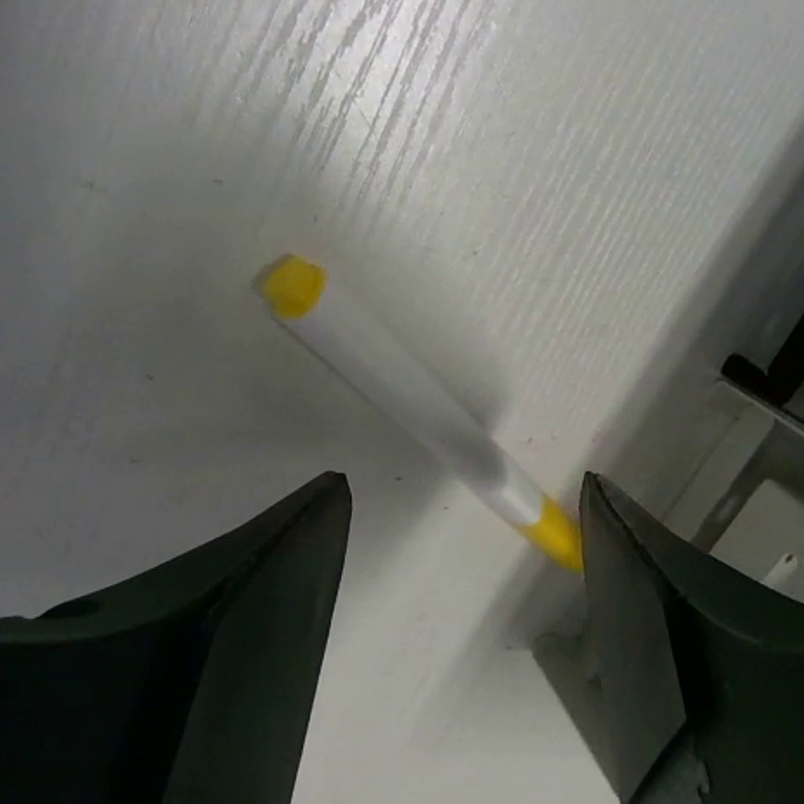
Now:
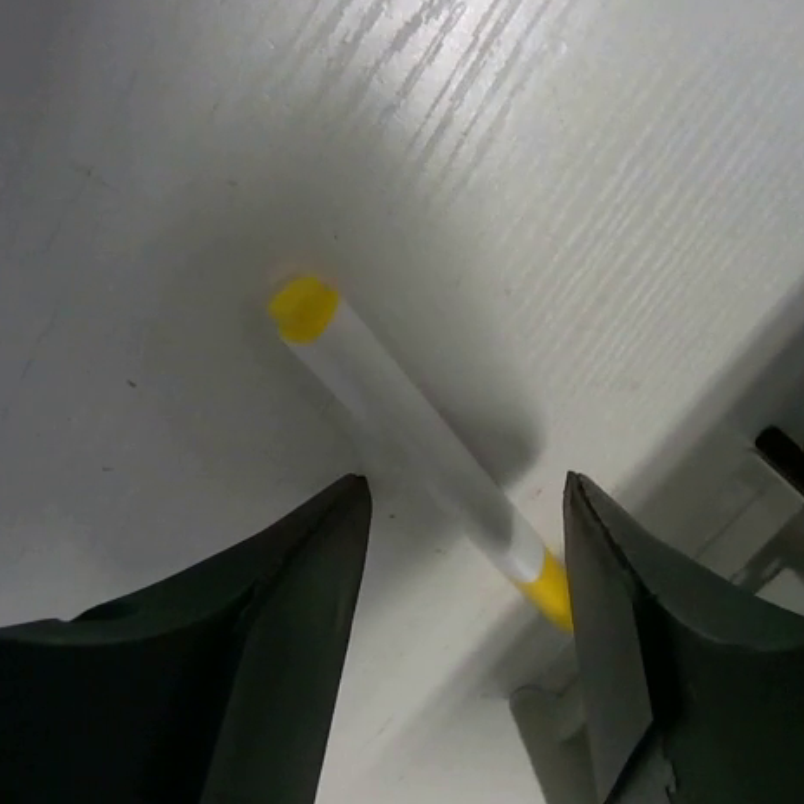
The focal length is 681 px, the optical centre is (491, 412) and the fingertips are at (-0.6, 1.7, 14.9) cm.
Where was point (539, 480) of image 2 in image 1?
[528, 427]
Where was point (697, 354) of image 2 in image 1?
[655, 292]
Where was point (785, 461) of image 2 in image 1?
[753, 385]
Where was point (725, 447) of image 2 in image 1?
[694, 380]
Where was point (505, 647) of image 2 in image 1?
[520, 595]
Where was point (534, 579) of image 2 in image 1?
[537, 521]
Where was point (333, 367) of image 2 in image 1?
[328, 339]
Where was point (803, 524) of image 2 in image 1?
[779, 439]
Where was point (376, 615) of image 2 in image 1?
[394, 578]
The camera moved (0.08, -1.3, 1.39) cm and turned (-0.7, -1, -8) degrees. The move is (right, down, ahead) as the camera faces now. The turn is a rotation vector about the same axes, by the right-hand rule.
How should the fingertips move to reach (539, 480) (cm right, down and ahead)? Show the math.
Match in image 1: (528, 427)
Lens distortion: small
Corrected for the turn = (528, 427) rotated by (0.7, 1, 8) degrees = (538, 425)
Disparity in y = 425 - 480 = -55 px
Pixels from centre = 425 - 412 = 13 px
Depth = (focal length * move down - pixels from centre * move ahead) / disparity = (681 * (-1.3) - 13 * 1.39) / (-55) = (-885.3 - 18.07) / (-55) = -903.37 / (-55) = 16.4 cm
Right of the camera = (x - centre x) * depth / focal length = (539 - 491) * 16.4 / 681 = 1.2 cm
Down from the camera = (y - centre y) * depth / focal length = (480 - 412) * 16.4 / 681 = 1.6 cm
From the fingertips = (right, down, depth) - fingertips = (1.2, 1.6, 16.4) - (-0.6, 1.7, 14.9) = (1.8, -0.1, 1.5) cm
Is that point where the fingertips would close? maybe
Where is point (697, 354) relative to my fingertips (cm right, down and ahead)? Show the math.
Match in image 1: (655, 292)
Lens distortion: small
Corrected for the turn = (655, 292) rotated by (0.7, 1, 8) degrees = (684, 308)
Disparity in y = 308 - 354 = -46 px
Pixels from centre = 308 - 412 = -104 px
Depth = (focal length * move down - pixels from centre * move ahead) / disparity = (681 * (-1.3) - (-104) * 1.39) / (-46) = (-885.3 - (-144.56)) / (-46) = -740.74 / (-46) = 16.1 cm
Right of the camera = (x - centre x) * depth / focal length = (697 - 491) * 16.1 / 681 = 4.9 cm
Down from the camera = (y - centre y) * depth / focal length = (354 - 412) * 16.1 / 681 = -1.4 cm
From the fingertips = (right, down, depth) - fingertips = (4.9, -1.4, 16.1) - (-0.6, 1.7, 14.9) = (5.5, -3.1, 1.2) cm
Is that point where the fingertips would close? no
